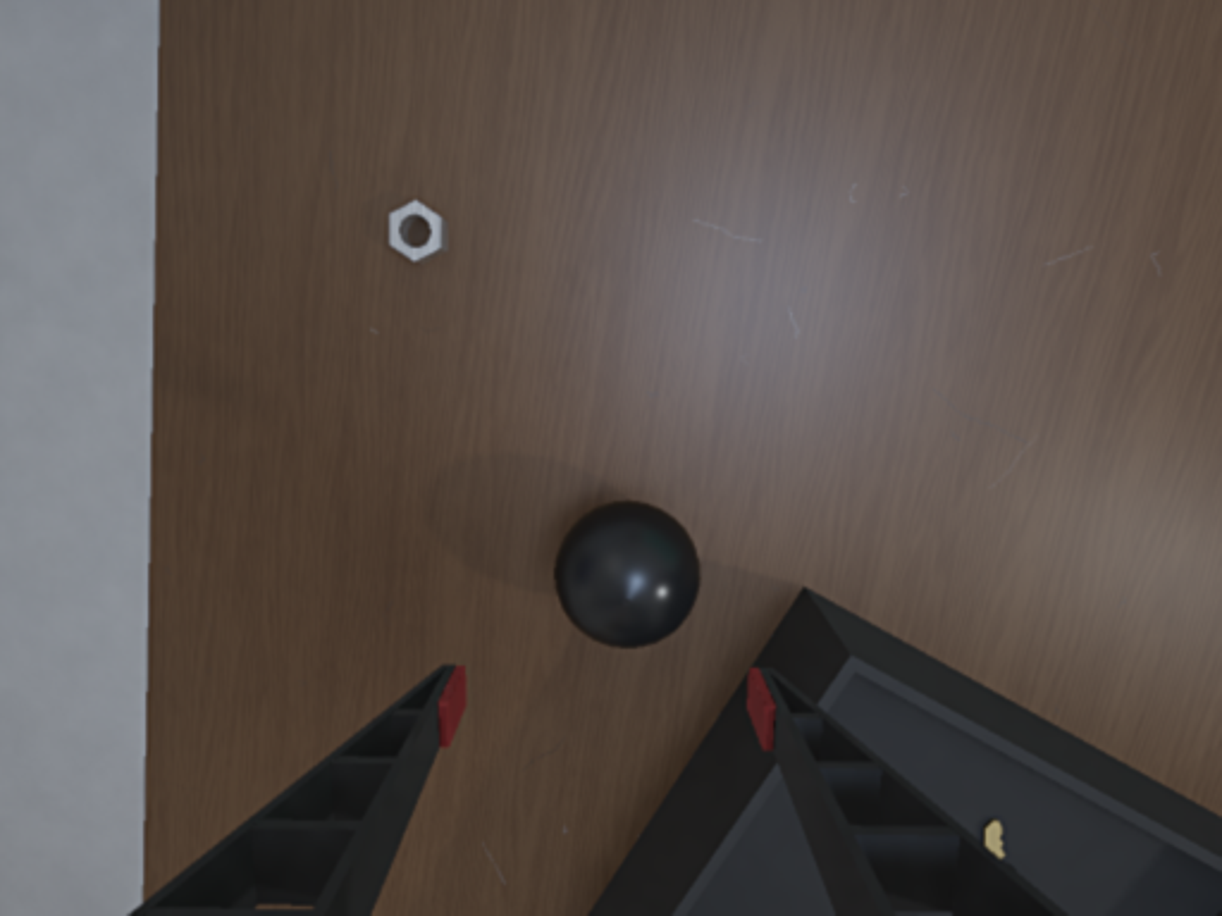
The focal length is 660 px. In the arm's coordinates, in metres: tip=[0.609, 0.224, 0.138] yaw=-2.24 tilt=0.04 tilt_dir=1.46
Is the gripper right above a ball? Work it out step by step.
Ball: at (626, 573)
Going straight down, the gripper lands at: (615, 578)
Error right in the image ≈ 0.004 m
Error up in the image ≈ 0.002 m
Image right, in the arm's axes = (cos(yaw), sin(yaw)) = (cos(-2.24), sin(-2.24)) = (-0.620, -0.784)
Image up, in the arm's axes = (-sin(yaw), cos(yaw)) = (0.784, -0.620)
Move = error right × image right + error up × image up = 0.004 × (-0.620, -0.784) + 0.002 × (0.784, -0.620) = (-0.001, -0.004) m
Target = tip + move = (0.609, 0.224) + (-0.001, -0.004) = (0.608, 0.220) m
Length of the move = √((-0.001)² + (-0.004)²) = 0.004 m
Lined up (within 0.02 m)? 0.004 < 0.02, so yes
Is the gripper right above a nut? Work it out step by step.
Nut: at (402, 232)
Going straight down, the gripper lands at: (615, 578)
Error right in the image ≈ -0.086 m
Error up in the image ≈ 0.121 m
Image right, in the arm's axes = (cos(yaw), sin(yaw)) = (cos(-2.24), sin(-2.24)) = (-0.620, -0.784)
Image up, in the arm's axes = (-sin(yaw), cos(yaw)) = (0.784, -0.620)
Move = error right × image right + error up × image up = -0.086 × (-0.620, -0.784) + 0.121 × (0.784, -0.620) = (0.148, -0.008) m
Target = tip + move = (0.609, 0.224) + (0.148, -0.008) = (0.757, 0.216) m
Length of the move = √(0.148² + (-0.008)²) = 0.148 m
Lined up (within 0.02 m)? 0.148 ≥ 0.02, so no
